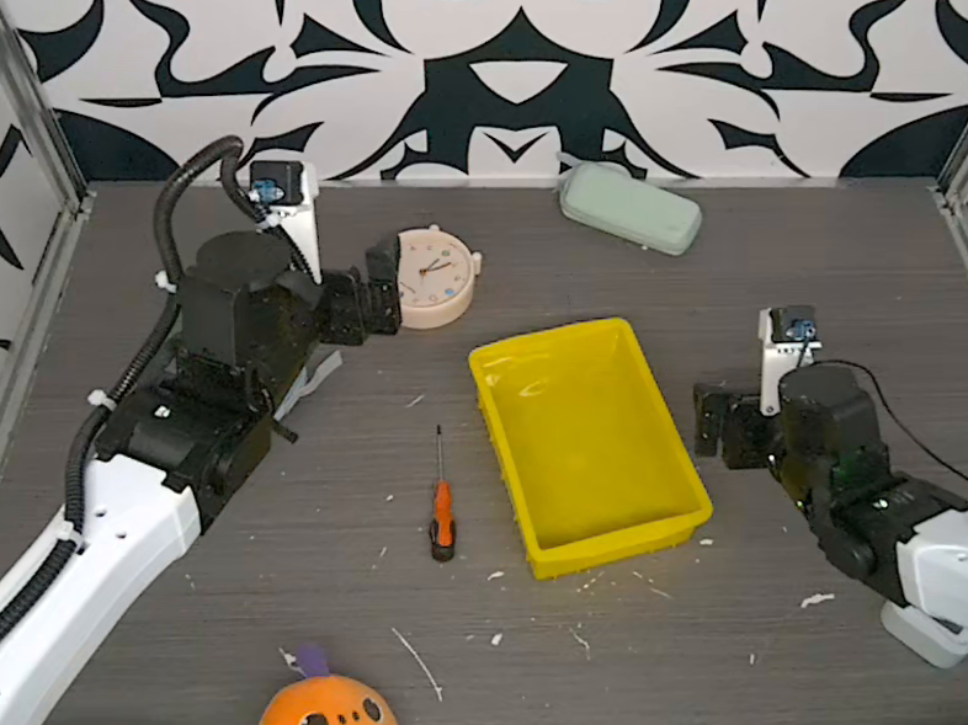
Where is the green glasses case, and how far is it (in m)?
(604, 198), 1.193 m
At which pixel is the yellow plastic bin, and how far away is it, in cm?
(597, 467), 98.7 cm
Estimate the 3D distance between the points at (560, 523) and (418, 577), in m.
0.150
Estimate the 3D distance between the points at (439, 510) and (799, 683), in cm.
36.6
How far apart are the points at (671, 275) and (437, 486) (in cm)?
40.5
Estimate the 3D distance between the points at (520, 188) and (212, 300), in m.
0.765
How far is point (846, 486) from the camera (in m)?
0.676
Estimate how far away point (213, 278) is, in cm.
55.6
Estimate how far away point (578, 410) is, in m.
1.006
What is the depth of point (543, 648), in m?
0.861
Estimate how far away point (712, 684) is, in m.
0.837
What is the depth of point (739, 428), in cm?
79.9
